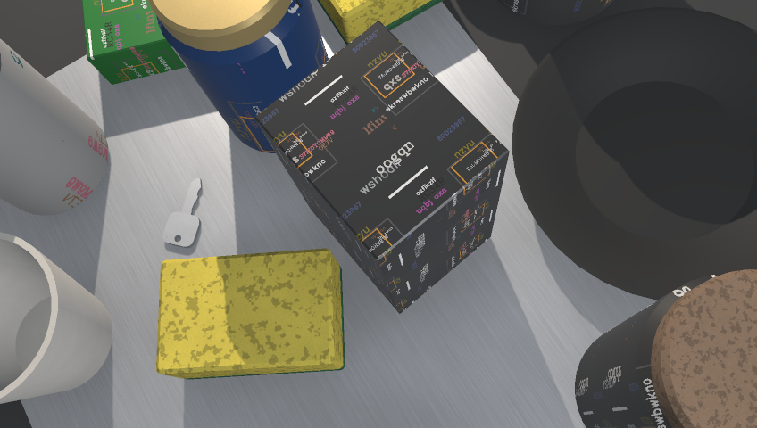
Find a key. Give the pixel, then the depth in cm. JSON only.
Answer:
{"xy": [185, 220], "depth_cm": 39.0}

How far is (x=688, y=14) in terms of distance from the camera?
379mm

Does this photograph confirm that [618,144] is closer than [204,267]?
No

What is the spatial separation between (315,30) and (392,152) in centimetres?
10.1

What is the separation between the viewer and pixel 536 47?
0.408 metres

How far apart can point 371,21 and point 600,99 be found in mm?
136

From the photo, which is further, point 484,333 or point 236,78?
point 484,333

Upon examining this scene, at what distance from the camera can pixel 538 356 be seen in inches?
13.92

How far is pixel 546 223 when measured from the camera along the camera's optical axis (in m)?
0.352

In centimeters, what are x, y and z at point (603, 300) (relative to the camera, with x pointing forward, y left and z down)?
(35.9, -11.6, 4.5)

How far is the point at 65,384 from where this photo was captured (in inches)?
13.68

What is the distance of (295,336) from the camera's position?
12.95 inches

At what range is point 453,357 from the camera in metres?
0.358

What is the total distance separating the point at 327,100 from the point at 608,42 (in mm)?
192

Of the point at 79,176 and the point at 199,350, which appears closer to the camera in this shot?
the point at 199,350

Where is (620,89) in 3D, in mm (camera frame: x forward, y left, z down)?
(388, -135, -69)

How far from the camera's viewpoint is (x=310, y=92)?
0.896 ft

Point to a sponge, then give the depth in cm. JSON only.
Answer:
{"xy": [251, 315], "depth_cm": 33.4}

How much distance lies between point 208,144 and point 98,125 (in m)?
0.071
